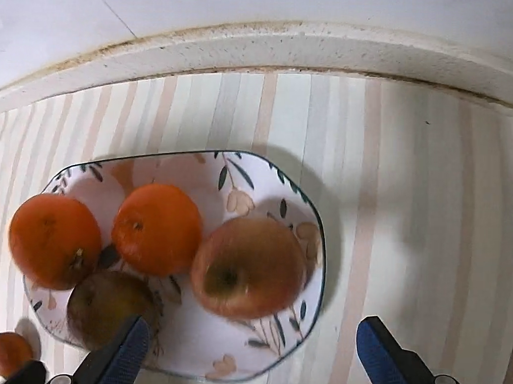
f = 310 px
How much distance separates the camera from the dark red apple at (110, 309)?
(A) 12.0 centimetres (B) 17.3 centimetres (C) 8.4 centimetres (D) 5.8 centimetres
(B) 17.3 centimetres
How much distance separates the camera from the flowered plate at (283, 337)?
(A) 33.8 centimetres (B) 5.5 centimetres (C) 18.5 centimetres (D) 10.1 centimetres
(C) 18.5 centimetres
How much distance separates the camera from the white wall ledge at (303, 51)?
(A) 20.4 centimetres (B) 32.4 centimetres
(A) 20.4 centimetres
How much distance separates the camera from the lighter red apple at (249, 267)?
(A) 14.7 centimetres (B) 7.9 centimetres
(A) 14.7 centimetres
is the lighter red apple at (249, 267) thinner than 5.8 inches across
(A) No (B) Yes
(B) Yes
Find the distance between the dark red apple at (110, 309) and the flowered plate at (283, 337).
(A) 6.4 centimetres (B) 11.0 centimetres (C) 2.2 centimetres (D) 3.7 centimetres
(B) 11.0 centimetres
